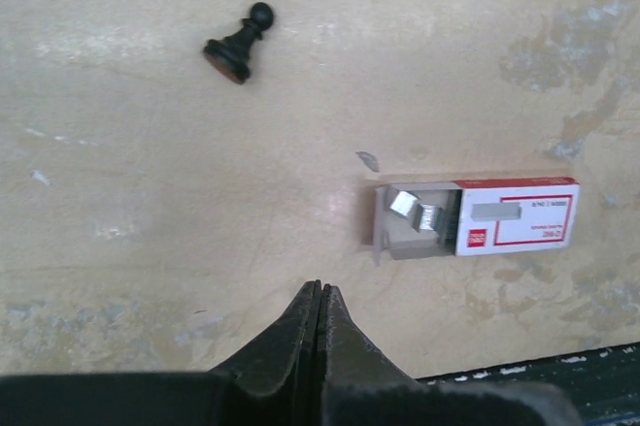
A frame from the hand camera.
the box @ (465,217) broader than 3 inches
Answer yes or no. No
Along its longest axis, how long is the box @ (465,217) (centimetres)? 10.9
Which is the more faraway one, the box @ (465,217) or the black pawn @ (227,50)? box
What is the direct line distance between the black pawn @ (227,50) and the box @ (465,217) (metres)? 0.134
